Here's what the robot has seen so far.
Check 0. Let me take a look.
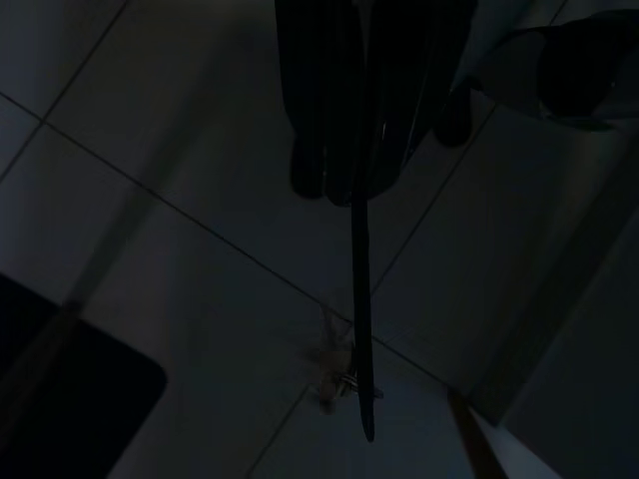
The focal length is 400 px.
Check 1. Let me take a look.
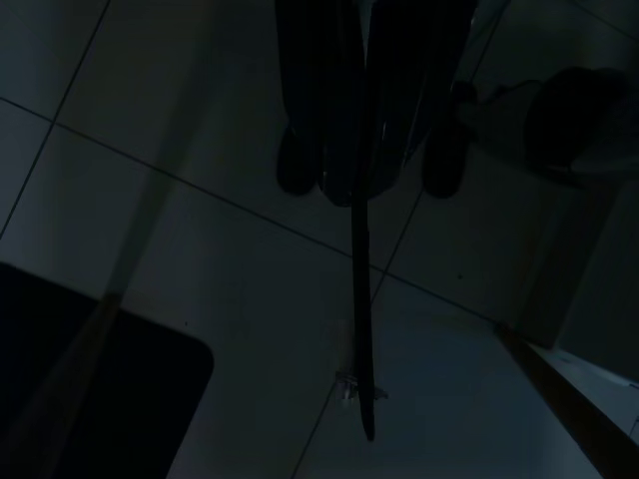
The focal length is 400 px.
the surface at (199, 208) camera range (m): 0.67
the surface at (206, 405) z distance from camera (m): 0.70
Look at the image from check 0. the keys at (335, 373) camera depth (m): 0.71
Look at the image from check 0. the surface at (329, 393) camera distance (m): 0.71
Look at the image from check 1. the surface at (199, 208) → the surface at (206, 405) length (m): 0.35
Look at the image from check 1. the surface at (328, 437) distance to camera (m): 0.72
